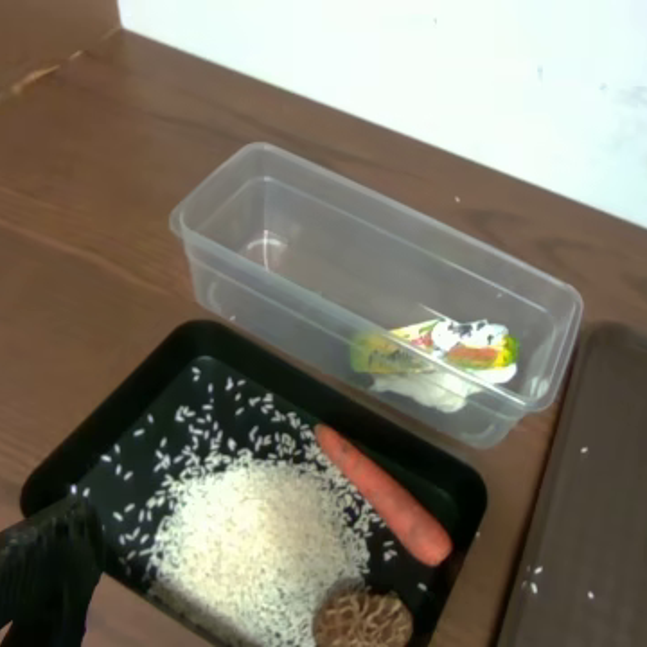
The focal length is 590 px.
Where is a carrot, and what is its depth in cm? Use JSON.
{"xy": [412, 523], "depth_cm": 40.9}
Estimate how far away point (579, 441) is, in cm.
50.4
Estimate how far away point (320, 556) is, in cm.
40.8
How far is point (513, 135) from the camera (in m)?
0.676
